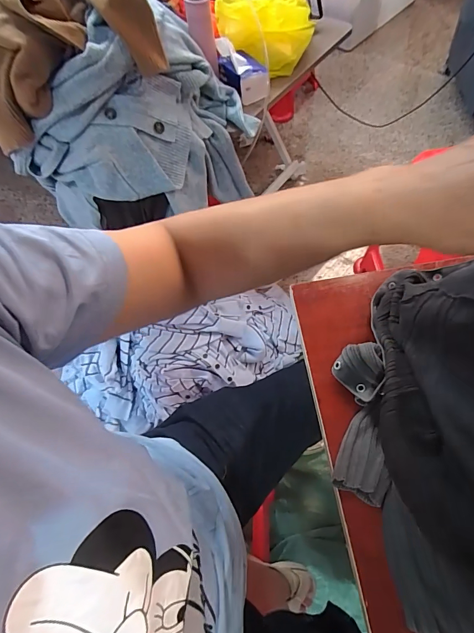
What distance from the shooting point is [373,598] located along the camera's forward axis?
1.013 ft

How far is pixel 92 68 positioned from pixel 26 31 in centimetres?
10.1

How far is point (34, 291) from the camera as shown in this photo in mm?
238

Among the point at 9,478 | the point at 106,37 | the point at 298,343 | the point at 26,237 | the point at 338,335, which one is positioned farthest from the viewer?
the point at 298,343

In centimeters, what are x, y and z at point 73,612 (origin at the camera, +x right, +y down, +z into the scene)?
(-8.2, 15.6, 19.3)

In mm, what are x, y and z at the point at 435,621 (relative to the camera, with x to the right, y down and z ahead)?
(181, 276, 283)

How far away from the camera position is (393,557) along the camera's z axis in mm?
322

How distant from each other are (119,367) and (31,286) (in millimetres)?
875

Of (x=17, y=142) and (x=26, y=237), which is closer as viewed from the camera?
(x=26, y=237)

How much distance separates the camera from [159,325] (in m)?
1.03

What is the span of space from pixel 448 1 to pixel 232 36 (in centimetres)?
183.1

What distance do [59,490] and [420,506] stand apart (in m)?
0.29

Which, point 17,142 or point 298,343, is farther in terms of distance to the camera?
point 298,343

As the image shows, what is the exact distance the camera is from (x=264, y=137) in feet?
5.26

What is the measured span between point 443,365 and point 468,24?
1781 millimetres

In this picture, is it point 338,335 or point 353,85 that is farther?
point 353,85

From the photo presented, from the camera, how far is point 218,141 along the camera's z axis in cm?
91.5

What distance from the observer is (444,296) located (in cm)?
33.3

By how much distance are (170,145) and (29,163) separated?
0.30 m

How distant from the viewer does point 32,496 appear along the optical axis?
0.652 ft

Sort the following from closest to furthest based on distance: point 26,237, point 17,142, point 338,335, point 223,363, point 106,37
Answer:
1. point 26,237
2. point 338,335
3. point 106,37
4. point 17,142
5. point 223,363

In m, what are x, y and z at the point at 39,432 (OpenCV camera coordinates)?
(-0.107, 0.066, 0.214)

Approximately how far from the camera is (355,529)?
1.124 ft
